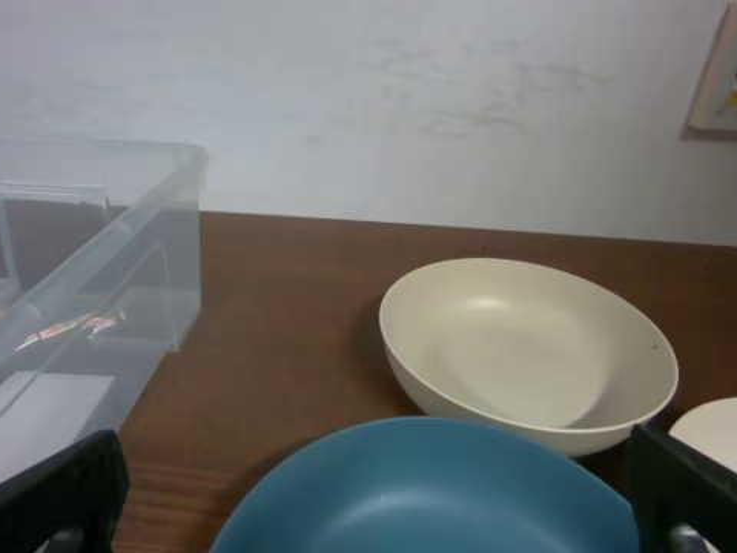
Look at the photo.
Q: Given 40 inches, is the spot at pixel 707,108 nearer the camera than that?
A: yes
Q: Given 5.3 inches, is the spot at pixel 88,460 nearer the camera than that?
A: yes
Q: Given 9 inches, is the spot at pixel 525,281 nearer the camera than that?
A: no
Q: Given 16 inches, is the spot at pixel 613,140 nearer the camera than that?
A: no
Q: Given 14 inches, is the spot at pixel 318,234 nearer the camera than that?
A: no
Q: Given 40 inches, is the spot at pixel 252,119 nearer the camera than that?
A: yes
